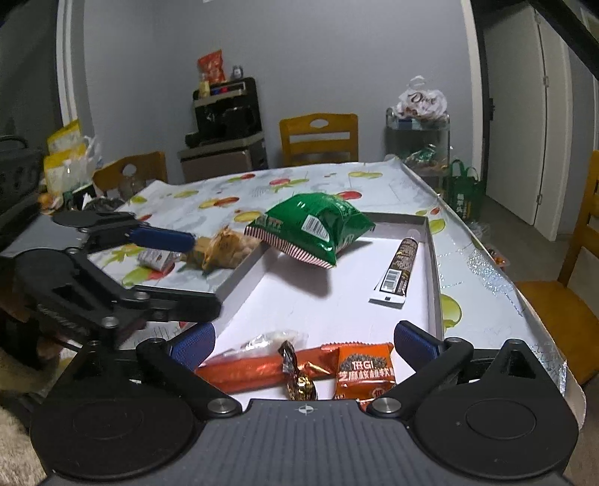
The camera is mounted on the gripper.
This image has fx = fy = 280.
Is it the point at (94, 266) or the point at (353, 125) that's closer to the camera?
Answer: The point at (94, 266).
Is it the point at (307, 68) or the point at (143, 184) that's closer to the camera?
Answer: The point at (143, 184).
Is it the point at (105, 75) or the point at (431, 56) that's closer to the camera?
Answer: The point at (105, 75).
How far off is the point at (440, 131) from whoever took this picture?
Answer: 131.0 cm.
